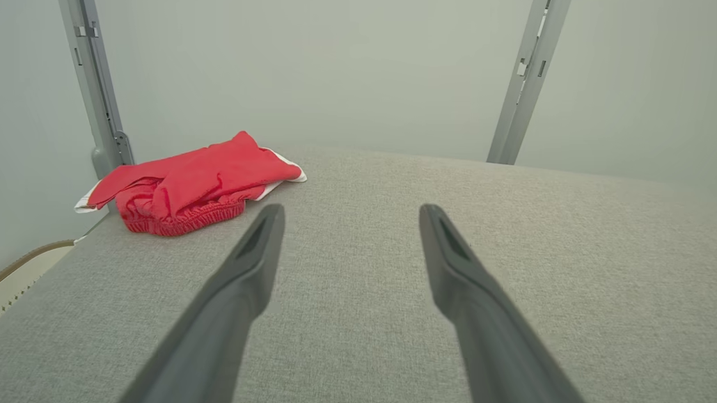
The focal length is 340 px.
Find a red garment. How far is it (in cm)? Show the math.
Position in the image: (183, 192)
Edges: (118, 209), (285, 162)
Apparent span = sqrt((285 - 118)^2 + (209 - 162)^2) = 173 px
True span: about 18.5 cm
Depth = focal length * true span / apparent span = 340 * 18.5 / 173 = 36.4 cm
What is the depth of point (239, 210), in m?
0.370
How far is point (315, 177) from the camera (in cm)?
45.3
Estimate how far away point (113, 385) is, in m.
0.219
